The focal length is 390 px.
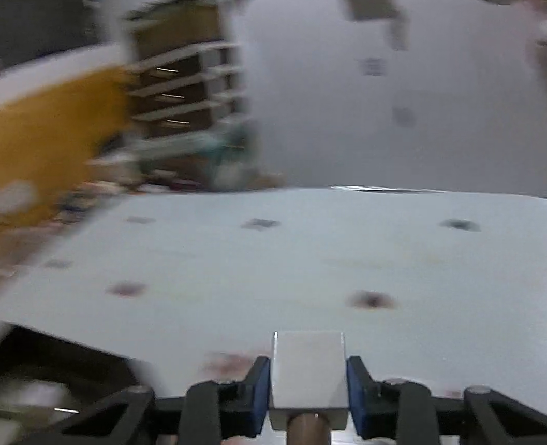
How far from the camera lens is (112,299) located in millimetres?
429

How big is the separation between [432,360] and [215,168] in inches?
42.20

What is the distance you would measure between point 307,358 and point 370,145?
120.8 centimetres

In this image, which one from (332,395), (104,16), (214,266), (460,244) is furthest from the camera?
(104,16)

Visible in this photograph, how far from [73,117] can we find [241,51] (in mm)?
679

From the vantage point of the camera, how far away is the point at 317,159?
4.437 ft

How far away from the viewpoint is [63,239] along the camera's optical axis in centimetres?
65.8

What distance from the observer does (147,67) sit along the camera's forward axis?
1199mm

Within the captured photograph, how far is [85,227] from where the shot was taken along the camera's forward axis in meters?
0.678

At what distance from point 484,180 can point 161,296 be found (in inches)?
43.21

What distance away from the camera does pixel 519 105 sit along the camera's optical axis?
97.2cm

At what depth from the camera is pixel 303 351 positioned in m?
0.128

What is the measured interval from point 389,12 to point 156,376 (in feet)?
3.803

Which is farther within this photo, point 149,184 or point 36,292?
point 149,184

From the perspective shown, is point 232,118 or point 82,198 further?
point 232,118

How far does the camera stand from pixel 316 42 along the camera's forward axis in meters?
1.170

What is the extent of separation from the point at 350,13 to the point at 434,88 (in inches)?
14.04

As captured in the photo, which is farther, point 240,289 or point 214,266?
point 214,266

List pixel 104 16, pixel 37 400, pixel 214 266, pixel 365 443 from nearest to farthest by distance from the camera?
pixel 365 443 < pixel 37 400 < pixel 214 266 < pixel 104 16

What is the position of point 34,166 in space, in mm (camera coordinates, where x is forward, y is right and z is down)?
(1168, -847, -222)

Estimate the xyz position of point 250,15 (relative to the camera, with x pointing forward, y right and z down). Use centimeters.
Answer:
(121.2, -9.6, -72.6)

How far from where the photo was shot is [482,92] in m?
1.014

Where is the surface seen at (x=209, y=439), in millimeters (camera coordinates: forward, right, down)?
(65, -13, 41)
